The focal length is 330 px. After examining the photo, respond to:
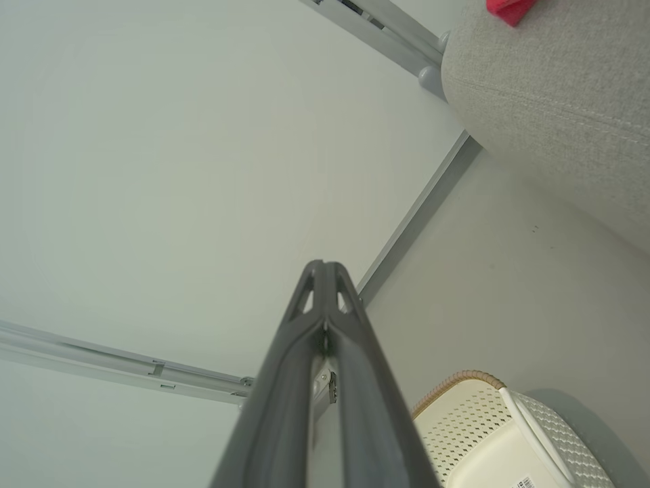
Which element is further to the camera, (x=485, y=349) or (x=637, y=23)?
(x=485, y=349)

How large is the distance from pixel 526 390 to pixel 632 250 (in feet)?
0.770

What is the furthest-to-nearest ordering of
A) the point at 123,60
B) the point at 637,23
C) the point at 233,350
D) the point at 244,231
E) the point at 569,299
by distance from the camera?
the point at 233,350
the point at 244,231
the point at 123,60
the point at 569,299
the point at 637,23

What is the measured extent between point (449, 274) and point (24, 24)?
893 millimetres

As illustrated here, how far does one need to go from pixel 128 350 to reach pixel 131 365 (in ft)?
0.452

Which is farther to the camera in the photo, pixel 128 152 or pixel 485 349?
pixel 128 152

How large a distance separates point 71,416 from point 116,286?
30.5 cm

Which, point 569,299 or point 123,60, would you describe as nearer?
point 569,299

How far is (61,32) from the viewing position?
516mm

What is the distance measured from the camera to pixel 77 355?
0.735 m

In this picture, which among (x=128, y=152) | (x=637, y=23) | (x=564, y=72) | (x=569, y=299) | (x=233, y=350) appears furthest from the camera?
(x=233, y=350)

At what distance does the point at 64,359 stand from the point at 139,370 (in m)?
0.164

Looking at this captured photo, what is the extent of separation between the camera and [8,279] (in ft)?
2.243

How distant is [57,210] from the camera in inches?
25.56

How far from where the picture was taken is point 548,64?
23.8cm

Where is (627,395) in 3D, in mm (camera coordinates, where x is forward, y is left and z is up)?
(373, -346, -173)

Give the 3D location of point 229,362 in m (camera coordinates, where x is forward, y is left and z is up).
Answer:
(1.000, 0.290, -0.363)

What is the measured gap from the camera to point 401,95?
63.7cm

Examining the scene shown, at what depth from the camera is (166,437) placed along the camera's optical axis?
0.739 metres

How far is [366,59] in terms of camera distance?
1.963 feet

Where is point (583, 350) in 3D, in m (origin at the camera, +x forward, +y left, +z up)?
(0.434, -0.339, -0.140)

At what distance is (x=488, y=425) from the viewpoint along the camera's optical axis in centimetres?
45.9

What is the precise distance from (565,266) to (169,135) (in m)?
0.718
